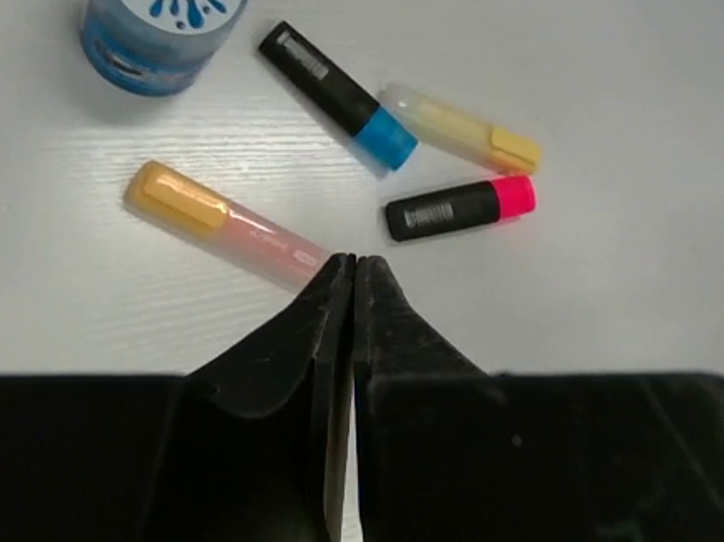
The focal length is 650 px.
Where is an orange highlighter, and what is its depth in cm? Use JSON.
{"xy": [163, 195], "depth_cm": 30.6}
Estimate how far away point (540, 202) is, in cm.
44.4
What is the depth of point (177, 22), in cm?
26.7
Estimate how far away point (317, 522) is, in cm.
6.7
